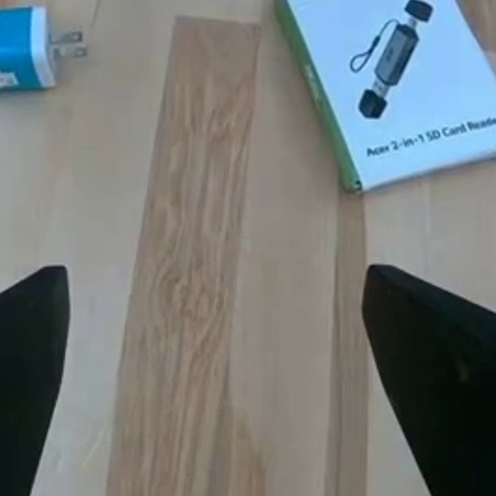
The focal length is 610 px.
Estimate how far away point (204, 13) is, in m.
0.331
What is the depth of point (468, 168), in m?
0.297
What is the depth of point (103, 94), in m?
0.312
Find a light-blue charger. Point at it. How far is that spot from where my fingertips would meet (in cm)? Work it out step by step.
Where the fingertips would meet: pixel (222, 294), depth ≈ 11.0 cm
Light-blue charger: pixel (10, 49), depth ≈ 28.3 cm
Forward = object depth - fingertip depth = 28.3 - 11.0 = 17.3 cm
Right of the fingertips ≈ -8.3 cm
Down from the fingertips ≈ -8.4 cm
Total distance = sqrt(forward^2 + right^2 + down^2) = sqrt(17.3^2 + (-8.3)^2 + (-8.4)^2) = 20.9 cm
